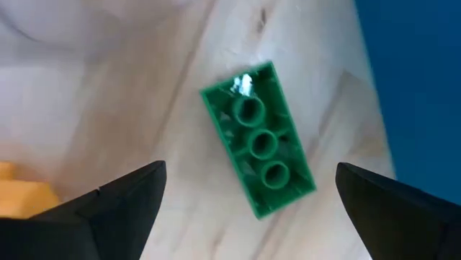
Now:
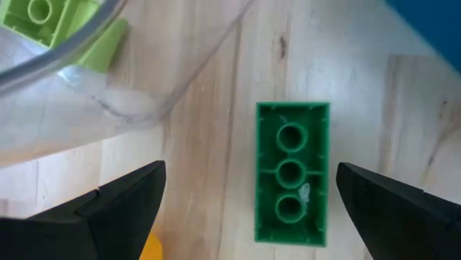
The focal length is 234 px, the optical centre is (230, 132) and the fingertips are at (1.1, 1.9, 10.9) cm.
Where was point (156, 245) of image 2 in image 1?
[51, 197]
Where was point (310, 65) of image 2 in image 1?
[280, 50]
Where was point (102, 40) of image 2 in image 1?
out of view
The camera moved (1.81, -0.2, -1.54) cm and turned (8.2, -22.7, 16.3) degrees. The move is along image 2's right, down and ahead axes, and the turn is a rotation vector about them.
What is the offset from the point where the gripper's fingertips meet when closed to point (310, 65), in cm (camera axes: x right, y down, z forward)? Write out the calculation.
Match in image 1: (280, 50)
Lens distortion: small
With the camera's turn undone = (280, 50) rotated by (-8.2, 22.7, -16.3) degrees = (360, 50)
Parallax in x = 360 - 310 = 50 px
Pixels from centre = 360 - 230 = 130 px
Depth = (focal length * move right - pixels from centre * move ahead) / parallax = (234 * 1.81 - 130 * (-1.54)) / 50 = (423.54 - (-200.2)) / 50 = 623.74 / 50 = 12.5 cm
Right of the camera = (x - centre x) * depth / focal length = (310 - 230) * 12.5 / 234 = 4.3 cm
Down from the camera = (y - centre y) * depth / focal length = (65 - 132) * 12.5 / 234 = -3.6 cm
Offset = (right, down, depth) - fingertips = (4.3, -3.6, 12.5) - (1.1, 1.9, 10.9) = (3.2, -5.5, 1.6) cm
Would closing now pinch that exact spot? no
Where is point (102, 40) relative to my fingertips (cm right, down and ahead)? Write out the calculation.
Match in image 1: out of view, so can't triangulate
Depth ~ 12.0 cm
Right of the camera = (x - centre x) * depth / focal length = (102 - 230) * 12.0 / 234 = -6.6 cm
Down from the camera = (y - centre y) * depth / focal length = (40 - 132) * 12.0 / 234 = -4.7 cm
Offset = (right, down, depth) - fingertips = (-6.6, -4.7, 12.0) - (1.1, 1.9, 10.9) = (-7.7, -6.6, 1.1) cm
Would closing now pinch that exact spot? no
